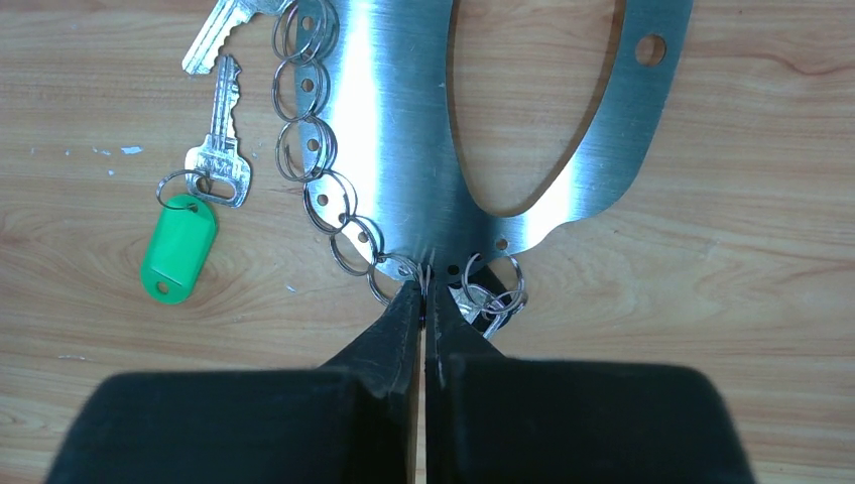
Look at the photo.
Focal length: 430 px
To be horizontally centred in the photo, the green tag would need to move right.
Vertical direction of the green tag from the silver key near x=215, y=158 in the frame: down
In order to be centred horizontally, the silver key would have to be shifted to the right.
